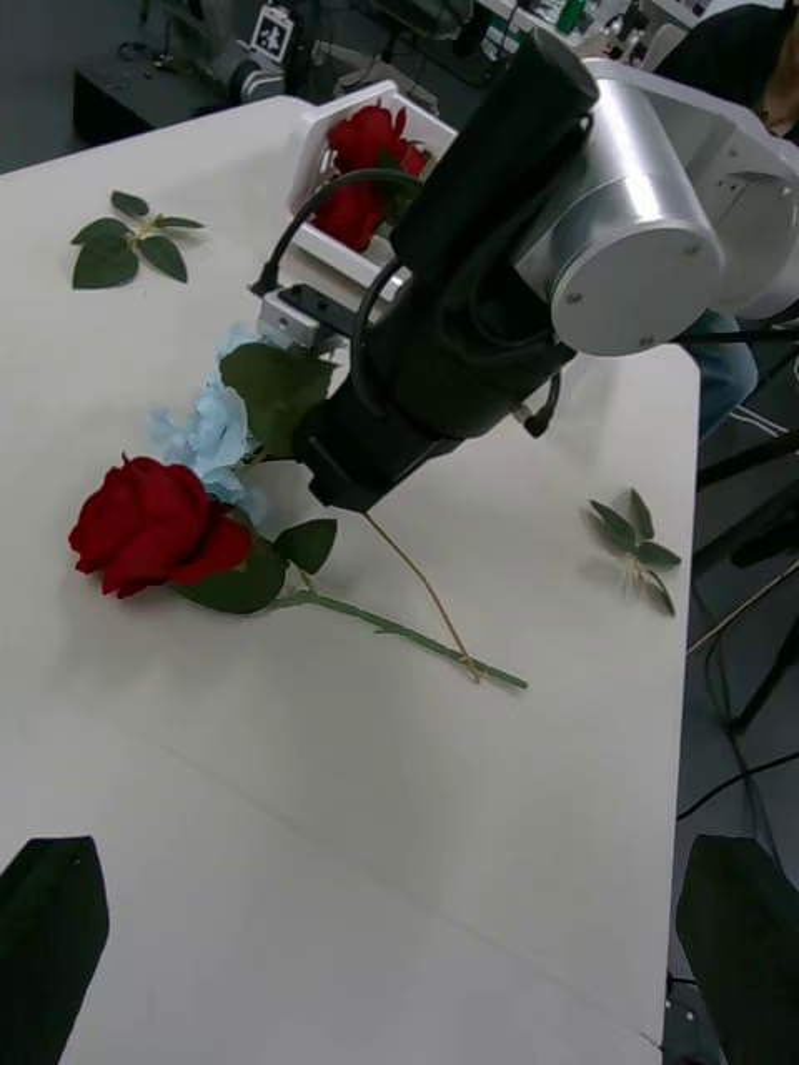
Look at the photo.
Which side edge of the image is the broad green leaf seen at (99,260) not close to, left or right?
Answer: Right.
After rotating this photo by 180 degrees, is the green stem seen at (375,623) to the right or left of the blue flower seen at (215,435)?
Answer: Left.
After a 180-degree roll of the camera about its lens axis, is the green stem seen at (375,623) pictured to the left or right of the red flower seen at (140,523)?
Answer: Left.
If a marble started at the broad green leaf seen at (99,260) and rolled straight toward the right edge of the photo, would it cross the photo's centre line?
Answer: Yes.
